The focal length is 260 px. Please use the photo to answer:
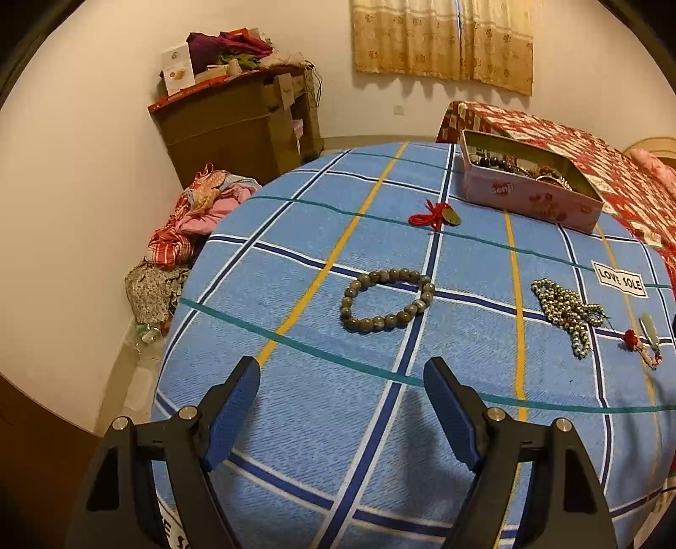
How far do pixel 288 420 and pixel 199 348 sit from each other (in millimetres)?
85

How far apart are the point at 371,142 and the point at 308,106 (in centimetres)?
70.2

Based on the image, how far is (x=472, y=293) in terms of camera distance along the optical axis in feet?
0.590

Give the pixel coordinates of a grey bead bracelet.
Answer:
[387, 301]

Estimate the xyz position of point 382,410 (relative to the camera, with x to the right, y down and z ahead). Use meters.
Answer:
(0.023, 0.064, 0.127)

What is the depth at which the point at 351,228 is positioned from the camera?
9.45 inches

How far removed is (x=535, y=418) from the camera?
0.354 feet

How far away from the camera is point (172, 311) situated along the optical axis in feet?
2.928

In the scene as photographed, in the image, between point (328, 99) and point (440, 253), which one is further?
point (328, 99)

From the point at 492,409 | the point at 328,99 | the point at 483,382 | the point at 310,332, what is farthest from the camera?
the point at 328,99

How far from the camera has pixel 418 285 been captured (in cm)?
19.2

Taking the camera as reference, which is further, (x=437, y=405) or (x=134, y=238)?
(x=134, y=238)

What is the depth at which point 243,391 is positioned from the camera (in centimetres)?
9.3

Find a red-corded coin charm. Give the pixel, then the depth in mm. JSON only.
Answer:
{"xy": [440, 214], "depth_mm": 245}

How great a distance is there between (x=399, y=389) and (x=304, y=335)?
6.8cm

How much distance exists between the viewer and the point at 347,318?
0.562 feet

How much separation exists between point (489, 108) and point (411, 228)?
3.752 feet

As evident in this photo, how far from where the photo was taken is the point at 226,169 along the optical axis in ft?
3.490

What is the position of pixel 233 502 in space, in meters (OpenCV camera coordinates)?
(-0.055, 0.109, 0.092)
